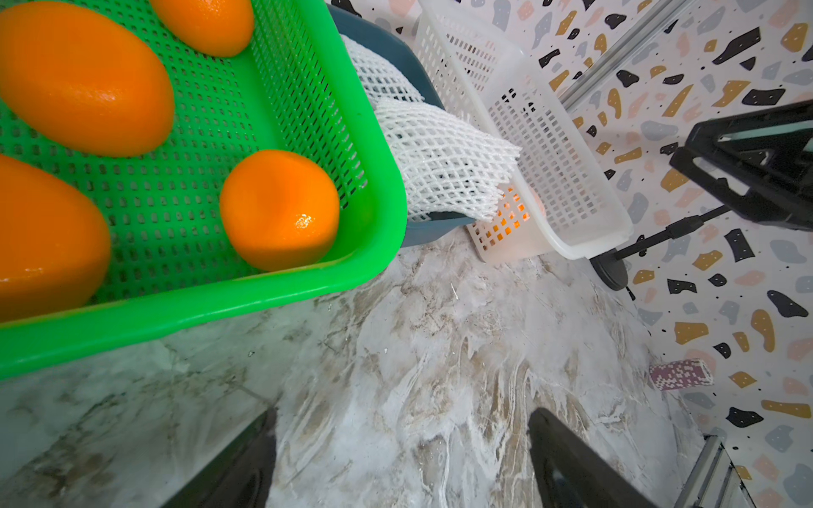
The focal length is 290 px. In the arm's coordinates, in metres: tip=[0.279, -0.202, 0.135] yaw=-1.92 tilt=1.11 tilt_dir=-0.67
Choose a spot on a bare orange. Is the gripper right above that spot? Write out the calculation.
Bare orange: pixel (277, 194)
Going straight down, the gripper lands at: (301, 436)
Gap right in the image ≈ -0.053 m
Gap up in the image ≈ 0.111 m
Image right, in the arm's axes = (cos(yaw), sin(yaw)) = (cos(-1.92), sin(-1.92)) = (-0.342, -0.940)
Image up, in the arm's axes = (-sin(yaw), cos(yaw)) = (0.940, -0.342)
Move = gap right × image right + gap up × image up = -0.053 × (-0.342, -0.940) + 0.111 × (0.940, -0.342) = (0.122, 0.012) m
Goal = tip + move = (0.279, -0.202) + (0.122, 0.012) = (0.401, -0.190) m
Length of the move = √(0.122² + 0.012²) = 0.123 m
Lined up (within 0.02 m)? 0.123 ≥ 0.02, so no
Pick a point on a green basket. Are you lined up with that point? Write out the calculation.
Green basket: pixel (280, 98)
Going straight down, the gripper lands at: (301, 436)
Gap right in the image ≈ -0.071 m
Gap up in the image ≈ 0.234 m
Image right, in the arm's axes = (cos(yaw), sin(yaw)) = (cos(-1.92), sin(-1.92)) = (-0.342, -0.940)
Image up, in the arm's axes = (-sin(yaw), cos(yaw)) = (0.940, -0.342)
Move = gap right × image right + gap up × image up = -0.071 × (-0.342, -0.940) + 0.234 × (0.940, -0.342) = (0.244, -0.013) m
Goal = tip + move = (0.279, -0.202) + (0.244, -0.013) = (0.523, -0.215) m
Length of the move = √(0.244² + (-0.013)²) = 0.244 m
Lined up (within 0.02 m)? 0.244 ≥ 0.02, so no
